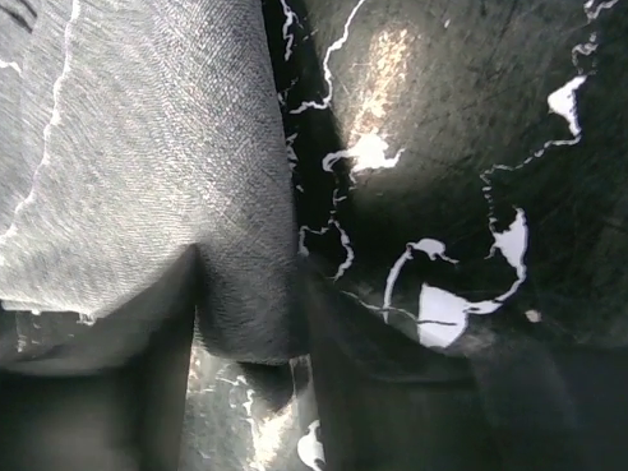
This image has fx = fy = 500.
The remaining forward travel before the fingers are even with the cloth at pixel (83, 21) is 0.071 m.
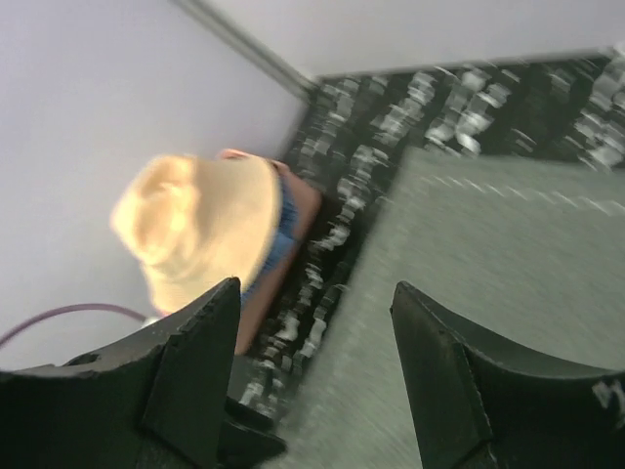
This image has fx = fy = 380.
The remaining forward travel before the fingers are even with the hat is 0.233 m.
